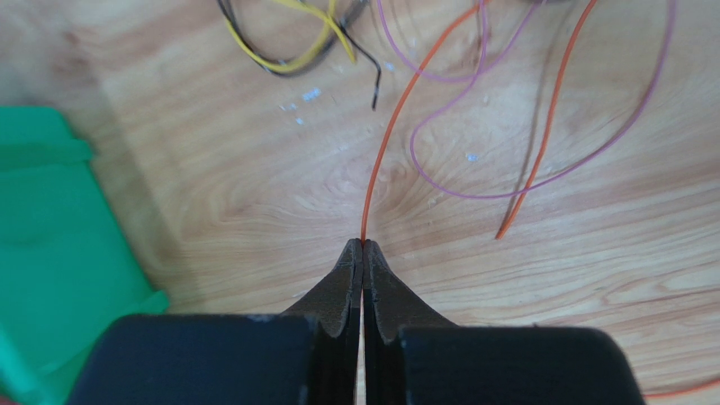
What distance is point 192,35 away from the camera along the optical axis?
0.558 feet

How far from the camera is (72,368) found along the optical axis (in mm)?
147

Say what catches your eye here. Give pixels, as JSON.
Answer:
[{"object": "purple cable", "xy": [495, 197]}, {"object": "orange cable", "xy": [397, 109]}]

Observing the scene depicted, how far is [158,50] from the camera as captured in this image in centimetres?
17.4

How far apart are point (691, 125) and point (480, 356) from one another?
178 millimetres

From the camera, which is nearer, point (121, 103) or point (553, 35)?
point (553, 35)

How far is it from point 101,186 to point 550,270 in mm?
238

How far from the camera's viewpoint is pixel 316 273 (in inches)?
7.56

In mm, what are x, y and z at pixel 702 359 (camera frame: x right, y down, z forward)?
(161, 73, 173)

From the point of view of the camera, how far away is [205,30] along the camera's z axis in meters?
0.169

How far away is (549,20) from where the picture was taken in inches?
5.79

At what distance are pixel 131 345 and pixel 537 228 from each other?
6.70 inches

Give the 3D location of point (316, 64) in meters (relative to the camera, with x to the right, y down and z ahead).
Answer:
(-0.022, -0.064, 0.165)

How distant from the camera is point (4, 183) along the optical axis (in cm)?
14.8

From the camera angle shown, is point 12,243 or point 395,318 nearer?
point 395,318

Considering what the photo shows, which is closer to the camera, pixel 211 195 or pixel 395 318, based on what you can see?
pixel 395 318

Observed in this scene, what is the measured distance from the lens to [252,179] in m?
0.184

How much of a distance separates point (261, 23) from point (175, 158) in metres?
0.080
